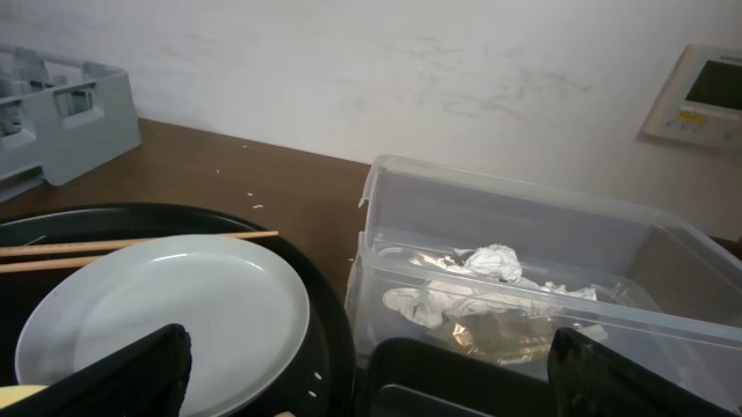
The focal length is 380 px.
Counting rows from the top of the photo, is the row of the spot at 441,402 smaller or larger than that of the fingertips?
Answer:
larger
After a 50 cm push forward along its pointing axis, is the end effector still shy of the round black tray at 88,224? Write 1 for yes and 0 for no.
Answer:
0
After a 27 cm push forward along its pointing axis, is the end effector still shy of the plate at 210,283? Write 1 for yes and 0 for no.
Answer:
0
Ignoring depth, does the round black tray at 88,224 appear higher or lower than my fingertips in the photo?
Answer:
higher
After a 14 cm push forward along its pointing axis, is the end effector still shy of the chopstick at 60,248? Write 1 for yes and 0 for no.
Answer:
1
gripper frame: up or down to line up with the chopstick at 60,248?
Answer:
down
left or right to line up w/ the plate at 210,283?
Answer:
left
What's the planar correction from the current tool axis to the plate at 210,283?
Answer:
14.0 cm left, 12.7 cm down
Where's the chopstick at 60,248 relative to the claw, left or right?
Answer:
left
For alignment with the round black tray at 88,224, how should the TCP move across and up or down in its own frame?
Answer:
27.6 cm left, 9.6 cm down
